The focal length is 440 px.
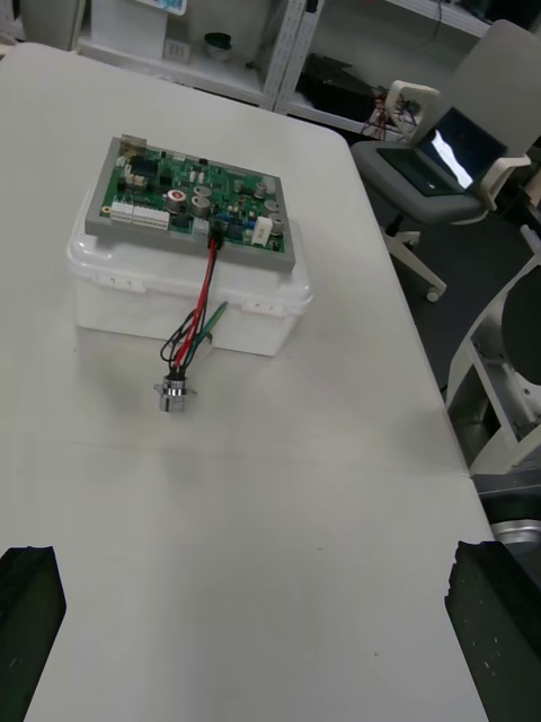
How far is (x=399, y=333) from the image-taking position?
65.7 cm

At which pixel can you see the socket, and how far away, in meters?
(176, 393), 0.392 meters

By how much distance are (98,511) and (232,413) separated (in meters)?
0.165

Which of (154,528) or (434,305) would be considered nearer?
(154,528)

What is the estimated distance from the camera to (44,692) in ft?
0.958

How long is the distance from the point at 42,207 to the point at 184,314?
29.6cm

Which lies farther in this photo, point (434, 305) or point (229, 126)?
point (434, 305)

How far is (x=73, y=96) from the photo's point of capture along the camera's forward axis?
2.665ft

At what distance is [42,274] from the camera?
0.521 metres

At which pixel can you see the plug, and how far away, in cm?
(214, 228), 39.7 cm

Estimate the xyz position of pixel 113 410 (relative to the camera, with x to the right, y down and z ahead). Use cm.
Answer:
(-15.2, 5.0, 43.8)

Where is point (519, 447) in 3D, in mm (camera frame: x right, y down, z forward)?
(254, 89, 442)

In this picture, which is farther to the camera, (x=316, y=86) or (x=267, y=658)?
(x=316, y=86)

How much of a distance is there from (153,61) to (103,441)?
301.7 centimetres

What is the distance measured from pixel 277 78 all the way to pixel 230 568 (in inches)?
122.10

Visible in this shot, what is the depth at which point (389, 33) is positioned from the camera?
277.1cm

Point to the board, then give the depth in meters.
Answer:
(169, 192), 0.411 meters

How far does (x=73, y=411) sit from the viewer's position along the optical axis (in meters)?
0.425

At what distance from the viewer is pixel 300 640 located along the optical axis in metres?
0.358

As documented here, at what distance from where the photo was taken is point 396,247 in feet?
6.583
